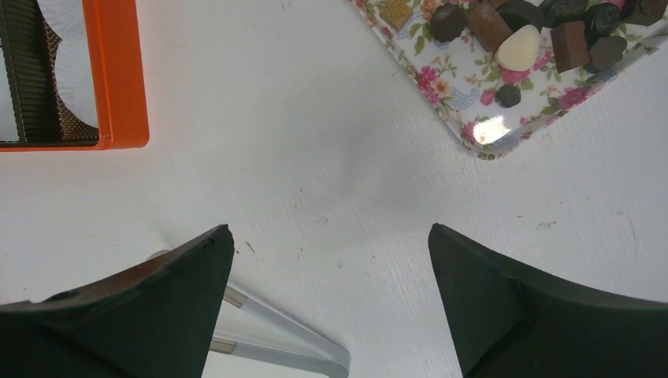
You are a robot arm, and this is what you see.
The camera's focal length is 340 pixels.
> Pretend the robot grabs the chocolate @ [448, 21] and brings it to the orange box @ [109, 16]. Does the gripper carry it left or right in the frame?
left
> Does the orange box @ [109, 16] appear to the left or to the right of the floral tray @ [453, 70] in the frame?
left
